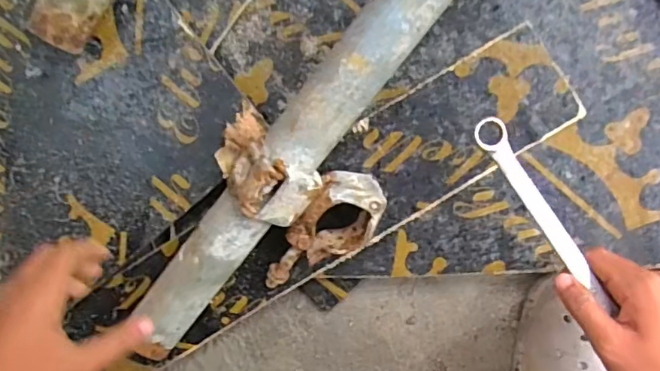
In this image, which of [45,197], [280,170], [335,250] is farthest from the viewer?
[45,197]

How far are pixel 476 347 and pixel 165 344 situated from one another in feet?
0.966

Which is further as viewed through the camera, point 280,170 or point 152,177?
point 152,177

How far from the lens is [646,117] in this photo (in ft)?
1.533

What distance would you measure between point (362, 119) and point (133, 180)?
0.702 feet

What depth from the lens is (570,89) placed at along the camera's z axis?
1.535ft

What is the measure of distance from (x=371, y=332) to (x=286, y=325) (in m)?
0.085

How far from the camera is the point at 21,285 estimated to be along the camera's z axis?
1.259ft

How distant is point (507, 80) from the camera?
1.532 feet

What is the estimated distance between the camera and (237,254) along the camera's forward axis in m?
0.451

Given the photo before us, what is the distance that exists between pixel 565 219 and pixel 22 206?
49.3 centimetres

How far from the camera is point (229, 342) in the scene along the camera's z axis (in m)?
0.554

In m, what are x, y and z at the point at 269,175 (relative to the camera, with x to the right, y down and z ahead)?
(-0.045, -0.008, 0.408)

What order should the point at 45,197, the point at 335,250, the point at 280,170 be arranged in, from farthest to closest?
the point at 45,197 > the point at 335,250 > the point at 280,170

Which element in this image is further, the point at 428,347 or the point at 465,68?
the point at 428,347

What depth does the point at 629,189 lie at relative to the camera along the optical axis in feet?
1.558

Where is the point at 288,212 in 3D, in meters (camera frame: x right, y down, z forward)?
(-0.032, 0.021, 0.427)

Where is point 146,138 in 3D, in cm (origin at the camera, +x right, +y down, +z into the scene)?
(-16.5, -4.2, 49.5)

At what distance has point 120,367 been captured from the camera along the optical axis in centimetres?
51.9

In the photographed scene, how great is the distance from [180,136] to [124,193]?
74mm

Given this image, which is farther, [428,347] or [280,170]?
[428,347]

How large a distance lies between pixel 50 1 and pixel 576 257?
18.00 inches

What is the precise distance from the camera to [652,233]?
47.5cm
